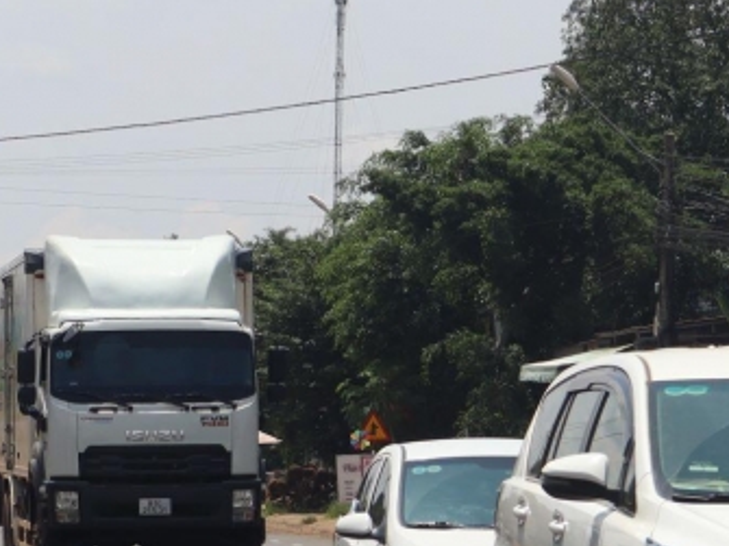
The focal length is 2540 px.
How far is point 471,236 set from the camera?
6231 cm

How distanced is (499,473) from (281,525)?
46.4 m

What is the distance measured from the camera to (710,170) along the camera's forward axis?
70.3m

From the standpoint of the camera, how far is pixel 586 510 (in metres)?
10.2

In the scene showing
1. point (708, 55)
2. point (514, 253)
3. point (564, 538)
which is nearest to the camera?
point (564, 538)

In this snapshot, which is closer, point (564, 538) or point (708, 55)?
point (564, 538)

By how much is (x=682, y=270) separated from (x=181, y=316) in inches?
1553

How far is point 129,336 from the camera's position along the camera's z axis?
29.3 metres

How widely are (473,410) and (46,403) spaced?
109 ft

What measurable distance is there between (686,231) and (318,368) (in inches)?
497

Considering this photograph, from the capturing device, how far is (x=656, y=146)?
76.9 m

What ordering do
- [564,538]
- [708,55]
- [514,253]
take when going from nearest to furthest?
1. [564,538]
2. [514,253]
3. [708,55]

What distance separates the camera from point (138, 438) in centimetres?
2925

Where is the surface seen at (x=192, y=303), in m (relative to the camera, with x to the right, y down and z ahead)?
(-2.01, 0.36, 29.85)

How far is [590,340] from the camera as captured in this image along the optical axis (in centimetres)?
6257

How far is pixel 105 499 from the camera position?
2936 cm

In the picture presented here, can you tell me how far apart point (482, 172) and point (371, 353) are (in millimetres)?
5915

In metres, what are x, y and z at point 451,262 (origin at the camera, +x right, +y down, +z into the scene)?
(2.15, -0.27, 62.79)

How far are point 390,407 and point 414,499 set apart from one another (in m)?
48.3

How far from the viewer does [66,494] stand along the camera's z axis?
96.2 ft

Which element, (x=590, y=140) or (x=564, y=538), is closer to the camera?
(x=564, y=538)

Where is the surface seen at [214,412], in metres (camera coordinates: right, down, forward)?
(-1.74, 1.62, 29.49)

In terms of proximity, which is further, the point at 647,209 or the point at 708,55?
the point at 708,55
